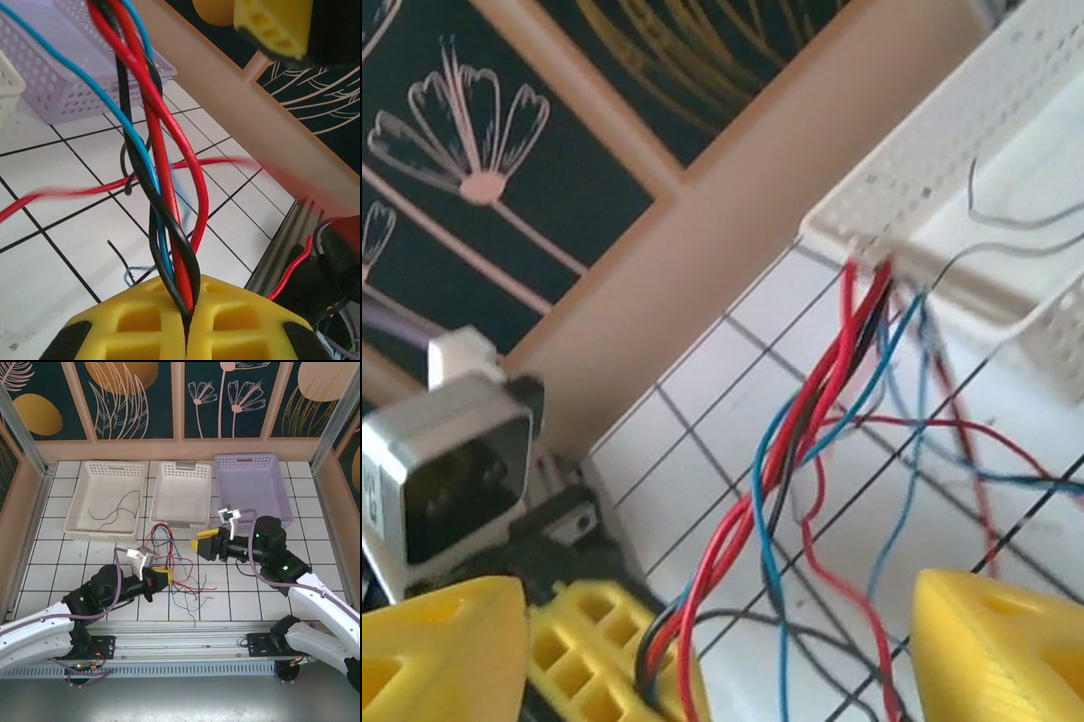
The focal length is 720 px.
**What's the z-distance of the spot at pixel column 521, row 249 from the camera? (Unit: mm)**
Approx. 712mm.

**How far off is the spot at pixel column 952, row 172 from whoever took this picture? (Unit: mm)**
Approx. 601mm.

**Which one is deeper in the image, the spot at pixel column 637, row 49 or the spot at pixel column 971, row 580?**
The spot at pixel column 637, row 49.

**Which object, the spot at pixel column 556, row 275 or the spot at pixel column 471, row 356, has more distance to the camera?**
The spot at pixel column 556, row 275.

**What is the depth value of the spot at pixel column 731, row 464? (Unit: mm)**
Approx. 577mm.

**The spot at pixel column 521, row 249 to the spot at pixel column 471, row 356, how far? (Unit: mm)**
Approx. 518mm.

